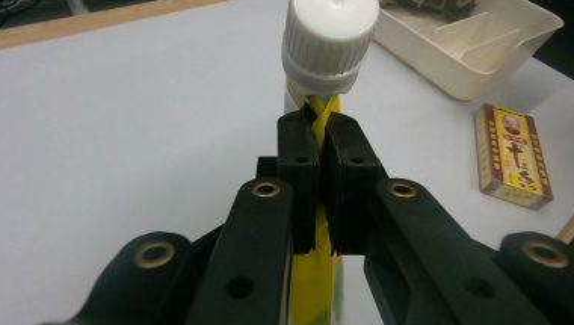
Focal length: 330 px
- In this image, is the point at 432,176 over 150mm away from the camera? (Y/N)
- Y
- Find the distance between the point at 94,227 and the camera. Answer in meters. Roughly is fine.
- approximately 0.26m
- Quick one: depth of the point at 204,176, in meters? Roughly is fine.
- approximately 0.30m
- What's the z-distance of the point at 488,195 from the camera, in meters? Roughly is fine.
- approximately 0.33m
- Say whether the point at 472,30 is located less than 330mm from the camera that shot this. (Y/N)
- N
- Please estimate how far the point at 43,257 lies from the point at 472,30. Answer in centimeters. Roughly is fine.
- approximately 55cm
